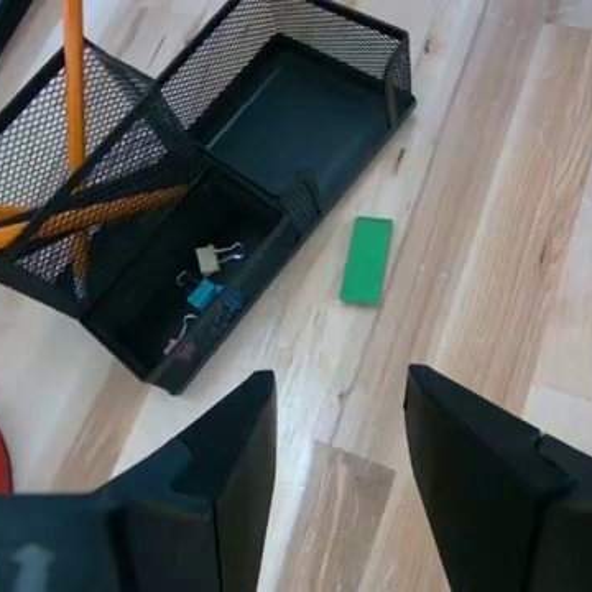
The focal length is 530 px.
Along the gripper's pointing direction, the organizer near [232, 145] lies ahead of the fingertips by 9.2 inches.
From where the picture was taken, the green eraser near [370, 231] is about 10.9 inches away.
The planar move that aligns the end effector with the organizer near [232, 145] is 1.9 inches left and 1.3 inches up.
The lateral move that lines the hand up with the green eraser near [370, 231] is 1.1 inches right.
